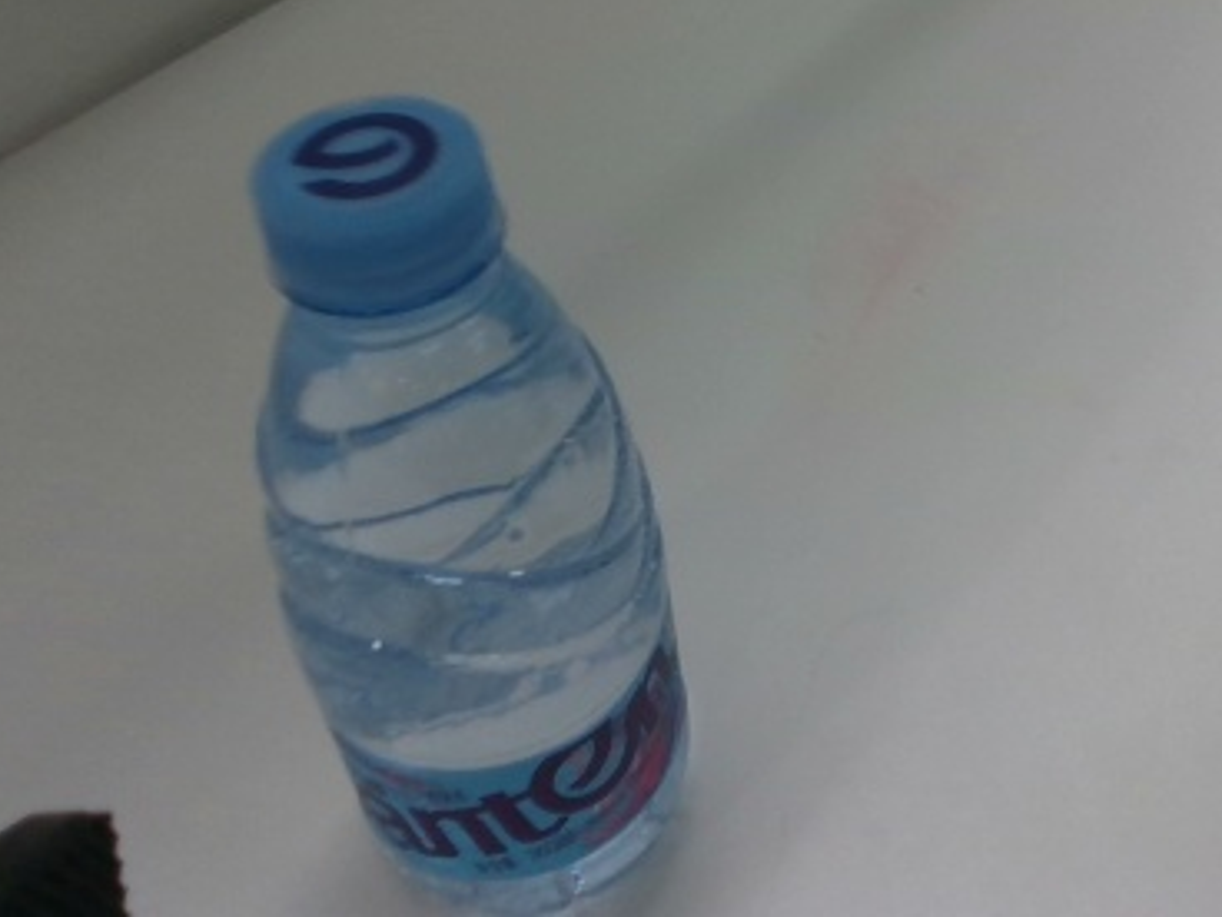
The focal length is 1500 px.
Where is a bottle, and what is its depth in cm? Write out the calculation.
Position in the image: (556, 749)
Edges: (269, 542), (640, 468)
Size in the image = sqrt((640 - 269)^2 + (542 - 468)^2) = 378 px
Real size: about 5.9 cm
Distance from the camera = focal length * real size / size in the image = 1500 * 5.9 / 378 = 23.4 cm
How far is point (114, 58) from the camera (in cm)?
48.9
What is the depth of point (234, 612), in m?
0.35
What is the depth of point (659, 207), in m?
0.42
